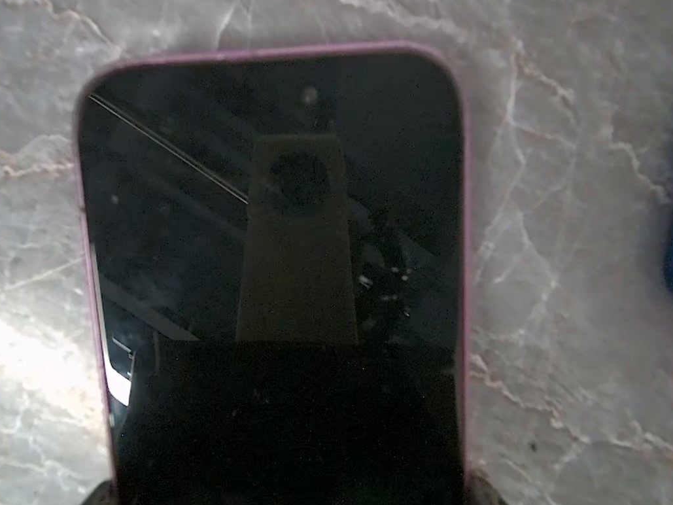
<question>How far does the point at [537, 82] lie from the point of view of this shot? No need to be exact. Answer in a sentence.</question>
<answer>The point at [537, 82] appears at a camera distance of 9 centimeters.</answer>
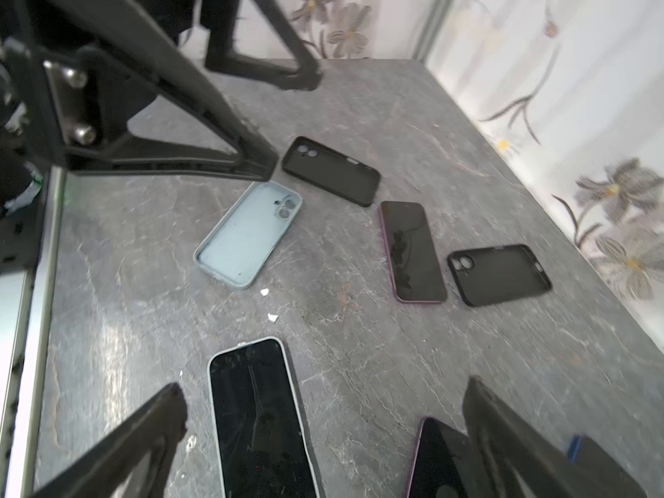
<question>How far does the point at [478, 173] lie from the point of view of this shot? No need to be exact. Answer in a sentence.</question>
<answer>The point at [478, 173] appears at a camera distance of 52 centimeters.</answer>
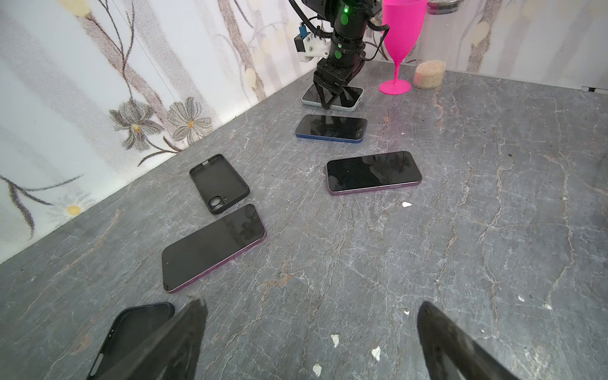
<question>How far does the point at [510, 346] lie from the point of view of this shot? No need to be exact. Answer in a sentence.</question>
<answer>The point at [510, 346] appears at a camera distance of 19 centimeters.</answer>
